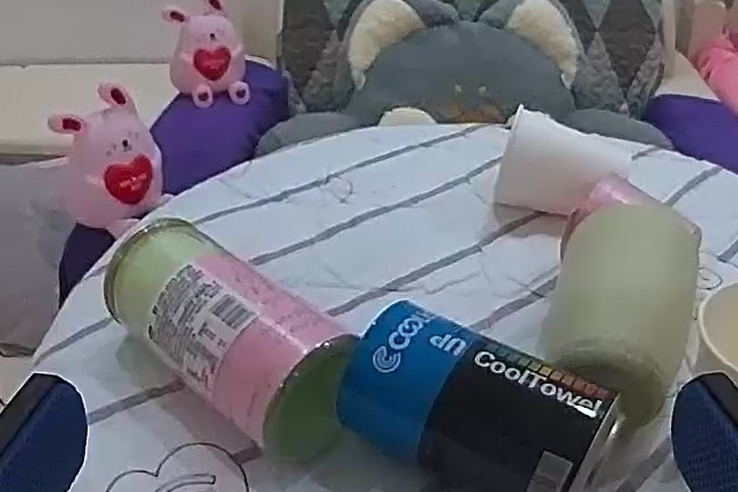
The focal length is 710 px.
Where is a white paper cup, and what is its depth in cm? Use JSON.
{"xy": [552, 163], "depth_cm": 45.2}
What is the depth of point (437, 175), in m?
0.535
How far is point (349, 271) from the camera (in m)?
0.426
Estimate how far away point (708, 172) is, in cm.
54.1
